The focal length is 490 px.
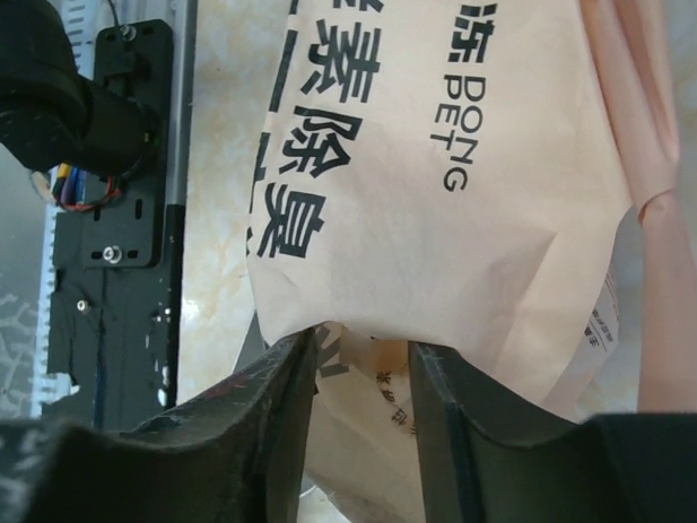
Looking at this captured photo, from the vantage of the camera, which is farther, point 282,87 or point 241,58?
point 241,58

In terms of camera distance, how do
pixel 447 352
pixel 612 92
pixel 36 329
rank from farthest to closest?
pixel 36 329, pixel 612 92, pixel 447 352

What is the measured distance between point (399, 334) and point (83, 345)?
355mm

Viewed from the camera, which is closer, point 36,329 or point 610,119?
point 610,119

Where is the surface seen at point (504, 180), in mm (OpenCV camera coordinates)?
(43, -22, 132)

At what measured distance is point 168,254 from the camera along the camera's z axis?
381 millimetres

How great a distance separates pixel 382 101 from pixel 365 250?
4.5 centimetres

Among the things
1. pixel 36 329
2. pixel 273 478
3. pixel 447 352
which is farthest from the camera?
pixel 36 329

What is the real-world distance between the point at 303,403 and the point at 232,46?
1.112 ft

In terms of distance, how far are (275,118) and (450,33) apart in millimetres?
56

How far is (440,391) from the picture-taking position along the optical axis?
0.091 meters

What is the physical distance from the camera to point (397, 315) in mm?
125

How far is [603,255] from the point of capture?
0.432 ft

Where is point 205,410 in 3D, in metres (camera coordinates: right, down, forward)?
(-0.024, 0.025, 0.083)

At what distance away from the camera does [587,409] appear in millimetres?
275

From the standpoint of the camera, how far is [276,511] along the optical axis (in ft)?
0.299

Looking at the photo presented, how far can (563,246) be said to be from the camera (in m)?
0.133

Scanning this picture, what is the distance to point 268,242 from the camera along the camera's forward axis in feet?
0.449

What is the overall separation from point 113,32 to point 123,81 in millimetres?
48

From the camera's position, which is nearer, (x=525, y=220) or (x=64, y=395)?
(x=525, y=220)

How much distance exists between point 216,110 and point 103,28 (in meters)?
0.139

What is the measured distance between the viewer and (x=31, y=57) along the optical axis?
28.0cm

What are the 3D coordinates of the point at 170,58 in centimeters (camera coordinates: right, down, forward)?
(-14.2, -16.2, 39.7)
